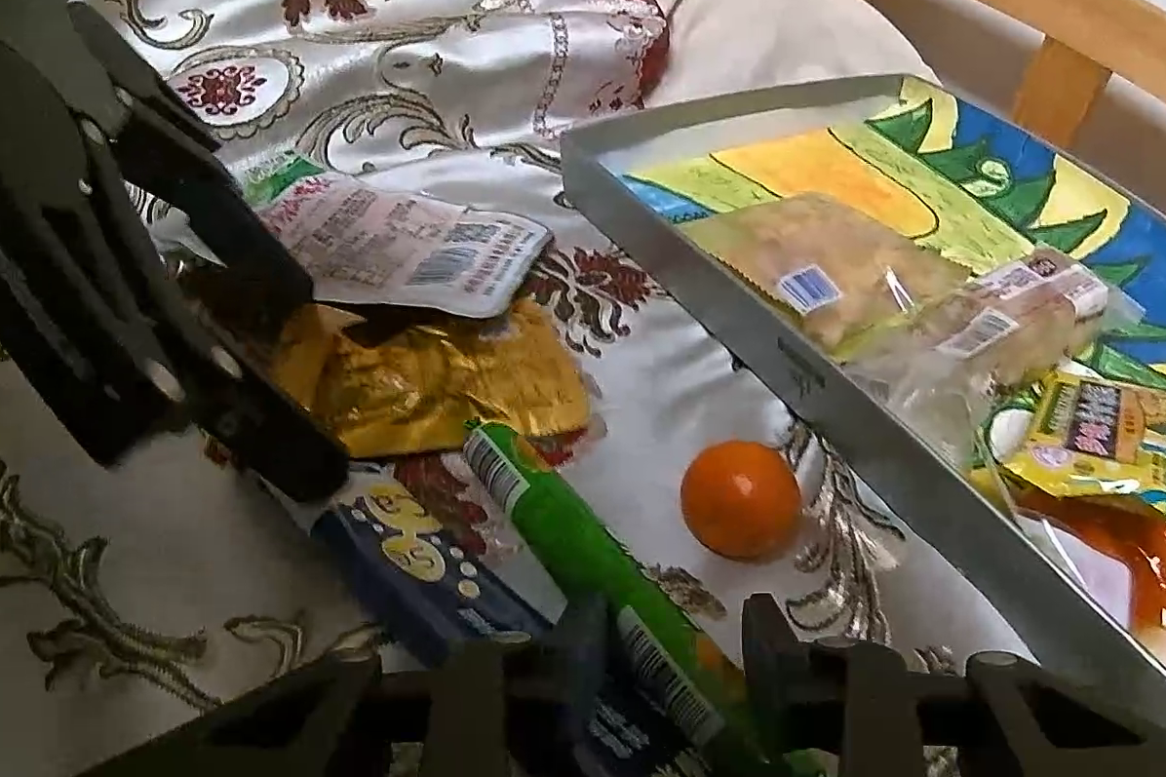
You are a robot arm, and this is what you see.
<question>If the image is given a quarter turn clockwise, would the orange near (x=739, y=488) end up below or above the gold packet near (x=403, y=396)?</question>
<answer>Below</answer>
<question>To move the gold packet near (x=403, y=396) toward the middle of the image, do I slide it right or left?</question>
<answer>Right</answer>
